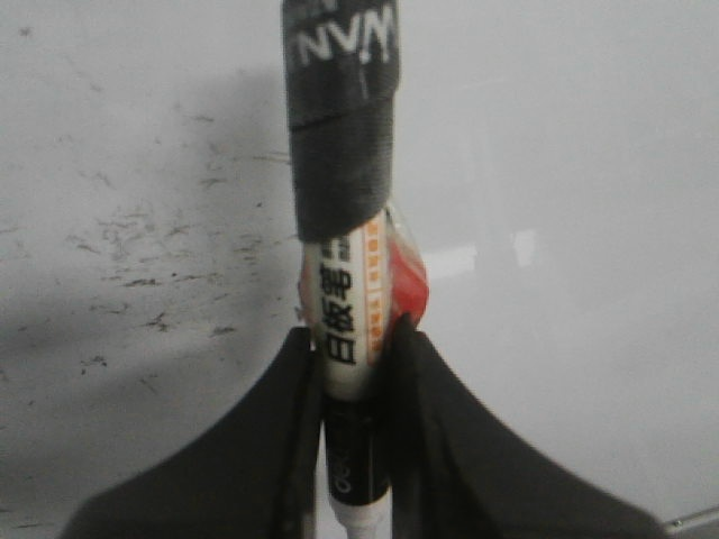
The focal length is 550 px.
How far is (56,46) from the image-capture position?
13.1 centimetres

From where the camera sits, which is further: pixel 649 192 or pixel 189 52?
pixel 649 192

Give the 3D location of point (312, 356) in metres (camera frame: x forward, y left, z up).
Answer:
(0.111, 0.010, -0.022)

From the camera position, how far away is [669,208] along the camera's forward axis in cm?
20.8

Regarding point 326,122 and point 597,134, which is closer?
point 326,122

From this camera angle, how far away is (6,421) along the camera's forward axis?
7.12 inches

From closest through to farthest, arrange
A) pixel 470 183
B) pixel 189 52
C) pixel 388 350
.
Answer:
pixel 388 350 < pixel 189 52 < pixel 470 183

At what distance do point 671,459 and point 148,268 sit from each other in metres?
0.290

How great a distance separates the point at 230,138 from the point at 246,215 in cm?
2.4

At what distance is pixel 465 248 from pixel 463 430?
0.389ft

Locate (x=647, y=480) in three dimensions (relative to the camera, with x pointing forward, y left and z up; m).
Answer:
(0.307, -0.159, -0.130)

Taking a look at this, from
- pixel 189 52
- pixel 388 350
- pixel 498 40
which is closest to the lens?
pixel 388 350

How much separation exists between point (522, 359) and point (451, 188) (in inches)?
3.69

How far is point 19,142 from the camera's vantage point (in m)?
0.139

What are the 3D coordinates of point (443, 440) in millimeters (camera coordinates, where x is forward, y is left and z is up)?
(79, -12, -28)

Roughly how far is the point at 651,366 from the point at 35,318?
0.249m

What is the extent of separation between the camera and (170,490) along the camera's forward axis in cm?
6.1

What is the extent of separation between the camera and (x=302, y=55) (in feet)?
0.271

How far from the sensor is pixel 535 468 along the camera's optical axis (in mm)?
69

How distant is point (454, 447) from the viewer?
74mm

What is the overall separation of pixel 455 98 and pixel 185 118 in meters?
0.077

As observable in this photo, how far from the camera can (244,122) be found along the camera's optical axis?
5.86 inches

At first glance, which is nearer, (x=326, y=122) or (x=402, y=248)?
(x=326, y=122)
